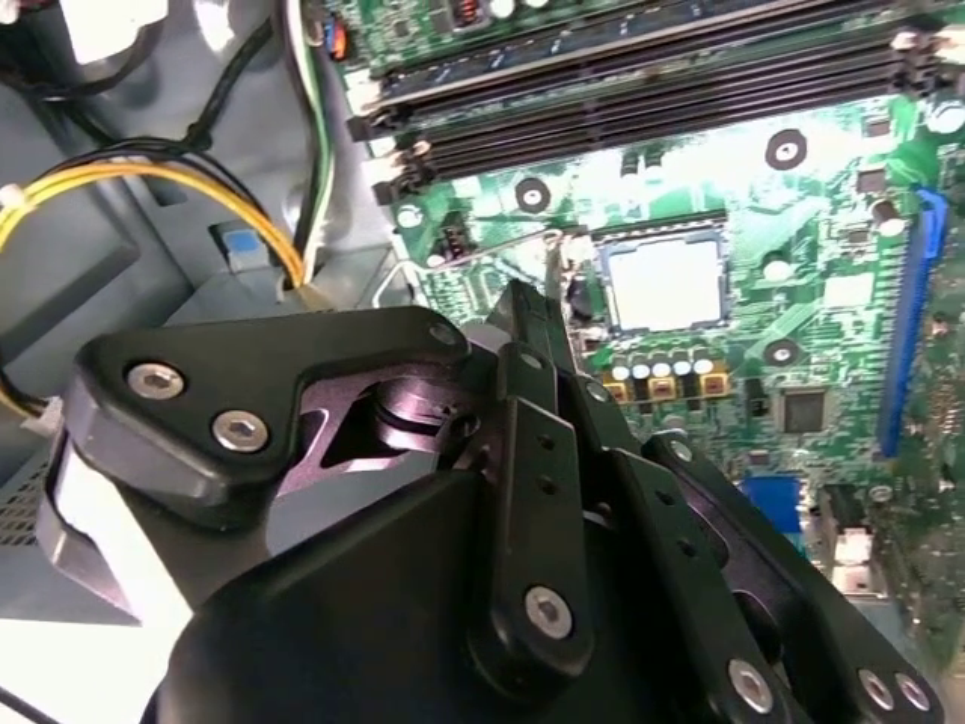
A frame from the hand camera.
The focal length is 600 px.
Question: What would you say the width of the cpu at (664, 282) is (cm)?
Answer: Approx. 4 cm

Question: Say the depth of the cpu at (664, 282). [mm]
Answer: Approx. 198 mm

